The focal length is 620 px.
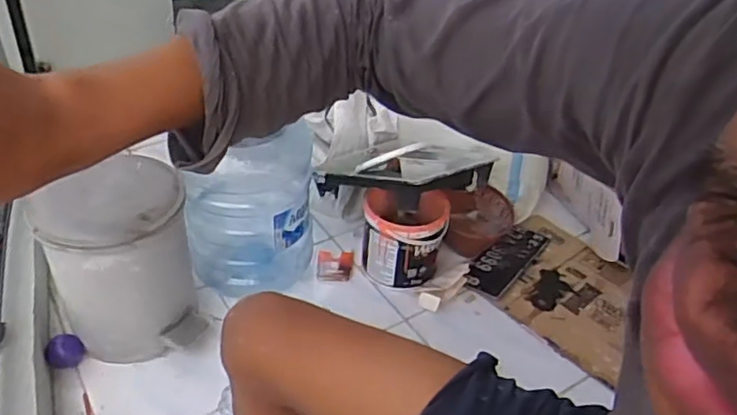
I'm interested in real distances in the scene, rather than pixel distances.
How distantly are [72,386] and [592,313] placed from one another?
1048 mm

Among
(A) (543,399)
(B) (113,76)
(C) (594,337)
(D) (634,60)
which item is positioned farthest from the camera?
(C) (594,337)

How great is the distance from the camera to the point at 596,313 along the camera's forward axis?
135.2 centimetres

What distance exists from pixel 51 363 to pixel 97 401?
0.15 metres

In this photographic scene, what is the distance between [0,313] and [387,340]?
80.0 cm

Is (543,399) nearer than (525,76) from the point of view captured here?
No

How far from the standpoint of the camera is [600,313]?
4.439ft

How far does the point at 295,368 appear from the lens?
611 mm

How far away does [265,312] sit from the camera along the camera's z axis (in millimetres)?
625

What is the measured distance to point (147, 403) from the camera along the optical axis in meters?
1.10

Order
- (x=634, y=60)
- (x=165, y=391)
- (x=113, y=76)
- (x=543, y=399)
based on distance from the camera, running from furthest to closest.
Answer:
(x=165, y=391)
(x=543, y=399)
(x=113, y=76)
(x=634, y=60)

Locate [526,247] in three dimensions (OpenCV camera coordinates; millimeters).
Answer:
(384, 97, 1512)

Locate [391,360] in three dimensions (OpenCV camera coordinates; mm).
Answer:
(23, 154, 627)

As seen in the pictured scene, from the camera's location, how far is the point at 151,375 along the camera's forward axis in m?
1.15

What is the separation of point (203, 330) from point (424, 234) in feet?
1.58

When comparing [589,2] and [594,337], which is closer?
[589,2]

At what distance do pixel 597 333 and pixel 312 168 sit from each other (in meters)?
0.70

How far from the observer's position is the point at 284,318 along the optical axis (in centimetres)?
62.4

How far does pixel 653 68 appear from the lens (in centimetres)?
29.1

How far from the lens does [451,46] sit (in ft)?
1.28

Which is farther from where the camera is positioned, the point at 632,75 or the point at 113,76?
the point at 113,76

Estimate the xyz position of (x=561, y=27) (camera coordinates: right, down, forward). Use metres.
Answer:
(0.105, -0.098, 0.340)

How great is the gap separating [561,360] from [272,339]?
0.81 meters
